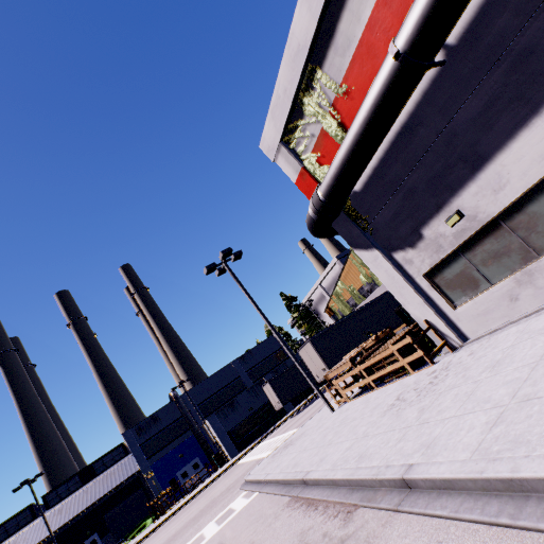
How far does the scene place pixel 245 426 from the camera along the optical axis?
38.0m

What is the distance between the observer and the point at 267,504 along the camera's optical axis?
10907mm

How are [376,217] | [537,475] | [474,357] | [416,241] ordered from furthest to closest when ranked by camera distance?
1. [376,217]
2. [416,241]
3. [474,357]
4. [537,475]

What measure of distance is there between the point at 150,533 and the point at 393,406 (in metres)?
28.7

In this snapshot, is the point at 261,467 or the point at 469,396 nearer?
the point at 469,396

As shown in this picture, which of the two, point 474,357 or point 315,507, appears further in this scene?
point 474,357

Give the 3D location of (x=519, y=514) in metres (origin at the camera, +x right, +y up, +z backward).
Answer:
(2.54, -2.50, -3.40)

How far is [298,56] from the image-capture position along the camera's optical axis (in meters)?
11.2

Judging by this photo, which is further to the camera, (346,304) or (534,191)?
(346,304)

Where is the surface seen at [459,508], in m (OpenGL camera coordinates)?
(2.33, -2.94, -4.12)

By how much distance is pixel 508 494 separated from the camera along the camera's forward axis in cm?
375

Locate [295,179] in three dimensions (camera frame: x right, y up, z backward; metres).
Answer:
(0.98, 3.77, -13.96)

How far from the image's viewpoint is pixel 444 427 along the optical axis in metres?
5.97

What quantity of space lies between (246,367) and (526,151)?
151ft

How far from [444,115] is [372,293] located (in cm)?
3128

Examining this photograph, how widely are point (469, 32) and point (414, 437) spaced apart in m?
8.81

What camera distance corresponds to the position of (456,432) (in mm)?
5509

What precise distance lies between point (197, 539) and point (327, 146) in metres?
16.1

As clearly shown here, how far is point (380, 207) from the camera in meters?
11.5

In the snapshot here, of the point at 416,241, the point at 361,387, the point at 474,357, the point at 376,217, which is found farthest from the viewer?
the point at 361,387

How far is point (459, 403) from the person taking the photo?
6.48 meters

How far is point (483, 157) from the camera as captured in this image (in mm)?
8376

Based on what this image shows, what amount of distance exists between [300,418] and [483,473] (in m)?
25.4
